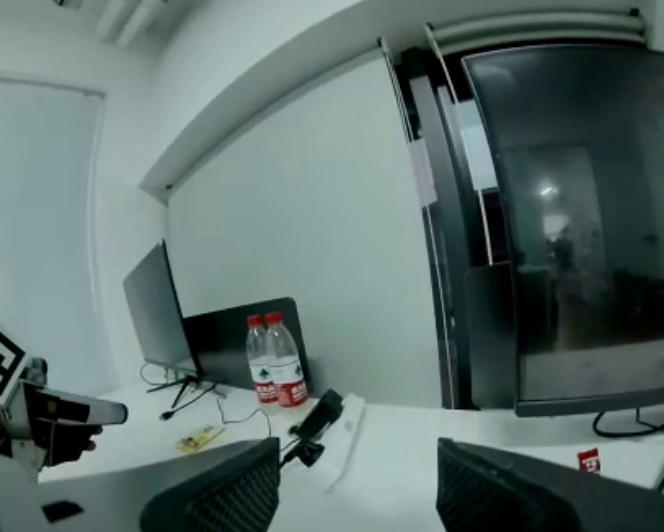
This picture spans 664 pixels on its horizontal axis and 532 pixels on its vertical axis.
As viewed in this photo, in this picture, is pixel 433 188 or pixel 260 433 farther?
pixel 433 188

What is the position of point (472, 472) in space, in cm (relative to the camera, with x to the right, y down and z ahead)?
(4.3, 6.2, 5.2)

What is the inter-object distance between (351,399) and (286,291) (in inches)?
18.46

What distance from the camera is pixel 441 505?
6.1 cm

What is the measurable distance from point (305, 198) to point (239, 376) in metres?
0.563

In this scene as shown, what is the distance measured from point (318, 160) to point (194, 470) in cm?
78.2

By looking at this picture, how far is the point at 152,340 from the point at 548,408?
103.5 cm

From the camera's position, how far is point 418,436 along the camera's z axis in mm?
301

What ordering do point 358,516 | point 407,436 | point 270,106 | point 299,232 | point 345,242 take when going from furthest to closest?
1. point 270,106
2. point 299,232
3. point 345,242
4. point 407,436
5. point 358,516

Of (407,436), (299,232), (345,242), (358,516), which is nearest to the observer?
(358,516)

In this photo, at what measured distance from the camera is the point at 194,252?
1.087 meters

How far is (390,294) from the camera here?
614 millimetres

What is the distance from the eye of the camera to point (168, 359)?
2.198 ft

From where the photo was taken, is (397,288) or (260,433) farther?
(397,288)

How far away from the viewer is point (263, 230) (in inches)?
33.37

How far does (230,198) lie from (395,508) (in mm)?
1039

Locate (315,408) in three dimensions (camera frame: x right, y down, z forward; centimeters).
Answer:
(-2.9, 22.1, 34.2)

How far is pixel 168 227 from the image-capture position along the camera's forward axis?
1246 millimetres

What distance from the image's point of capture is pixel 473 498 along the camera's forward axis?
0.153 feet

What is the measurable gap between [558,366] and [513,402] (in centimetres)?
19.1

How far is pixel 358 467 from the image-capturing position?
0.852 ft

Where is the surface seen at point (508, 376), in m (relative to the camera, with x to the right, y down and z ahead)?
(0.265, 0.156, 0.289)

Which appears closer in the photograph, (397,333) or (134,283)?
(397,333)
